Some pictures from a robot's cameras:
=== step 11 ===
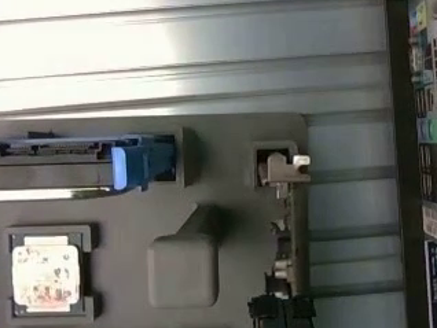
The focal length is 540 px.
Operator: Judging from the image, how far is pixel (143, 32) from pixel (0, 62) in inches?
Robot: 4
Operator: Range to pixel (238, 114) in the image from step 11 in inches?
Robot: 14
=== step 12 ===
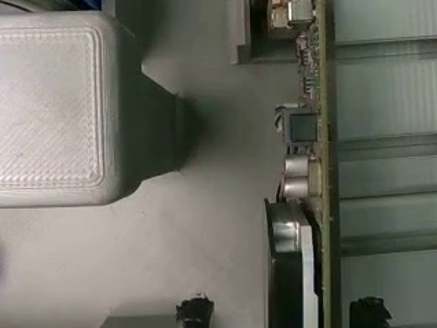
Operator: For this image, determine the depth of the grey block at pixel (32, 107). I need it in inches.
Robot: 3
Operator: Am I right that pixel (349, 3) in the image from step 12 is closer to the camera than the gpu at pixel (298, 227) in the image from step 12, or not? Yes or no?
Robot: No
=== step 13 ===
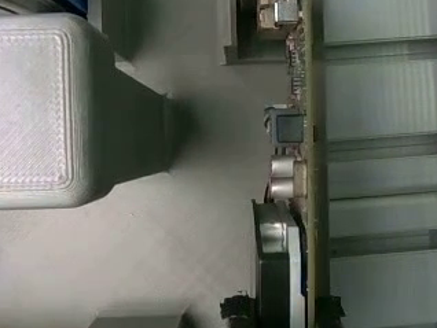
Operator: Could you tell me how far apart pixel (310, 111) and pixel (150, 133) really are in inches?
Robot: 2
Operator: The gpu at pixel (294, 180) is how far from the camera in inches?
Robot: 6
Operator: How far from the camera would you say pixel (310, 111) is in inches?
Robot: 6
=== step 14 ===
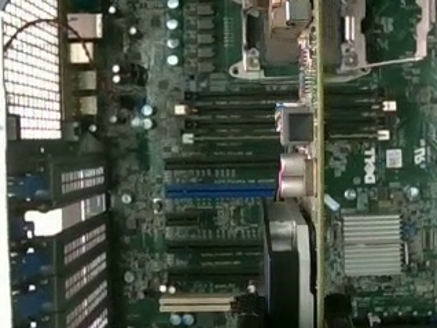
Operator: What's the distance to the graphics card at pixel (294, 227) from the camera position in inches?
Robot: 5
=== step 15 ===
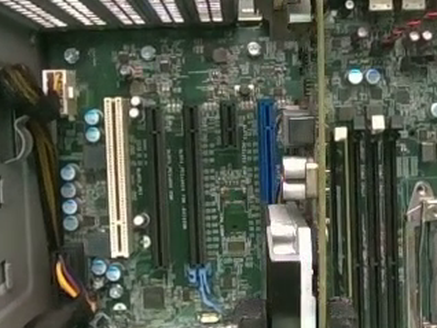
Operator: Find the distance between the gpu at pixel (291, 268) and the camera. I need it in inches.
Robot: 5
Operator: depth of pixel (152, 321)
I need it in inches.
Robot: 12
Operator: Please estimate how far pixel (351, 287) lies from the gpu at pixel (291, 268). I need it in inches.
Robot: 7
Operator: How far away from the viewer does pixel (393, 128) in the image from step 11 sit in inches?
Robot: 14
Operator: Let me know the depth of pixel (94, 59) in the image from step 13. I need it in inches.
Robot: 3
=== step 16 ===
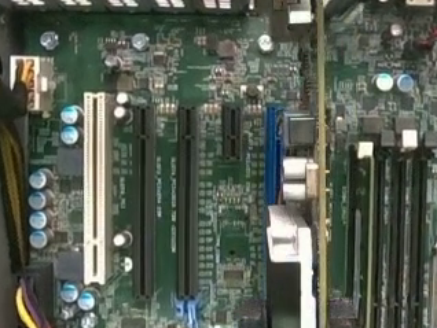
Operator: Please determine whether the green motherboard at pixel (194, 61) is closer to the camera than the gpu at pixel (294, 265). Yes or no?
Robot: No
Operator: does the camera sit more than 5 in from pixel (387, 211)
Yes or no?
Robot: Yes
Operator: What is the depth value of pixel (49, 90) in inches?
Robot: 10
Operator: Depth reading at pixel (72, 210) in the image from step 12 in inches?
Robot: 9
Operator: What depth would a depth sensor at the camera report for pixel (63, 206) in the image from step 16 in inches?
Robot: 10
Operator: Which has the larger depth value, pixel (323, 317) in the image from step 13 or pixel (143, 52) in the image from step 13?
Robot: pixel (143, 52) in the image from step 13
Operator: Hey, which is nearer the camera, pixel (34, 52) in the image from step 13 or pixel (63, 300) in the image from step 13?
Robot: pixel (34, 52) in the image from step 13
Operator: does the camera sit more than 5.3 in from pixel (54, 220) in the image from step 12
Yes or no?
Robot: Yes
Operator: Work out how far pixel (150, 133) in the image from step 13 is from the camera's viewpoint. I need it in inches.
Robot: 6
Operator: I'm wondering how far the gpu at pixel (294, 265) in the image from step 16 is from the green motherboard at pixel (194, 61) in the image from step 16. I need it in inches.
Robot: 6
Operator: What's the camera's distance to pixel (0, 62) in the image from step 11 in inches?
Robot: 15
